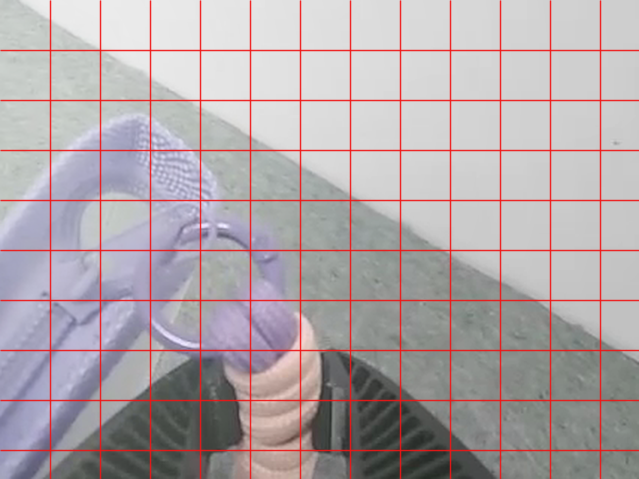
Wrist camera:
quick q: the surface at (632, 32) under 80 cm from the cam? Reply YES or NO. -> YES
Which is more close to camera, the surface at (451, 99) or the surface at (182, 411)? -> The surface at (182, 411)
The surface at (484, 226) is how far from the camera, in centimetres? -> About 46 cm
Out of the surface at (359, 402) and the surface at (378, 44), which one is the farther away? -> The surface at (378, 44)
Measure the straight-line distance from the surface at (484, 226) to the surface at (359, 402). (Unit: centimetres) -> About 37 cm
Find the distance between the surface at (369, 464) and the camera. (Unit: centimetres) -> About 10 cm
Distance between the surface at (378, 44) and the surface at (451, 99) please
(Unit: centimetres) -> About 6 cm
